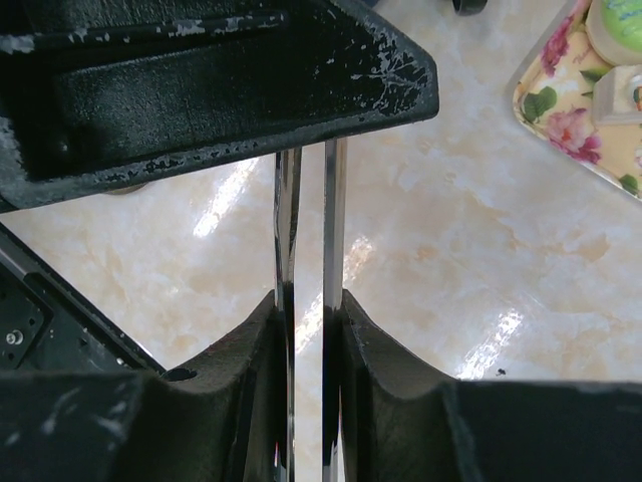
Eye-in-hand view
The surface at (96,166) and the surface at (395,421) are 6.4 centimetres apart.
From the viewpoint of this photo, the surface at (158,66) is 7.1 centimetres away.
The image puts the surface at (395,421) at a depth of 4.6 centimetres.
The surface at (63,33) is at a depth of 6.1 centimetres.
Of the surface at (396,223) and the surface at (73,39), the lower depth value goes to the surface at (73,39).
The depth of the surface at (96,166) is 6.9 centimetres.
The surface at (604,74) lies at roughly 26.0 centimetres from the camera.
